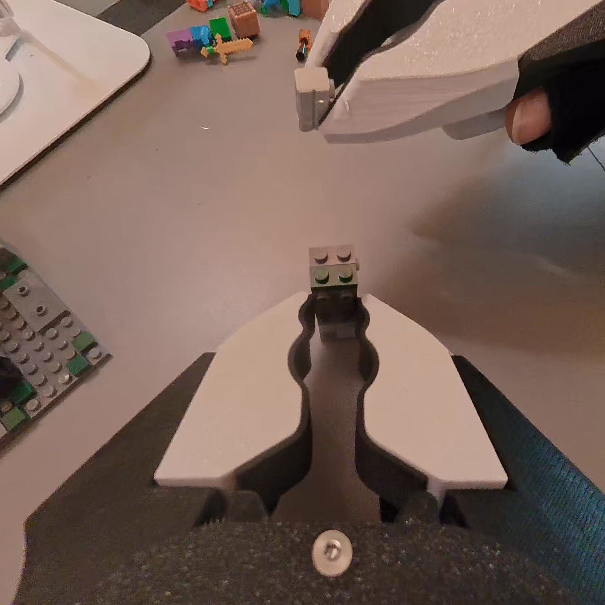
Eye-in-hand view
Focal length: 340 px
Question: Depth to the grey brick at (309, 97), please. (Unit: cm)
Answer: 10.2

Question: Give me the range from the camera to pixel (240, 147). (Unit: cm)
Answer: 22.5

Question: How far is pixel (401, 271) from me, looking through this camera? (Unit: cm)
Answer: 17.6

Question: Tell me how far it is between pixel (401, 271) and the grey brick at (309, 97). (Unit: cm)
Answer: 10.0

Question: How far does the camera sit from pixel (515, 230)? (Unit: cm)
Answer: 17.9

Question: If I'm looking through this camera, how far away is pixel (447, 91)? (Unit: cm)
Answer: 8.8

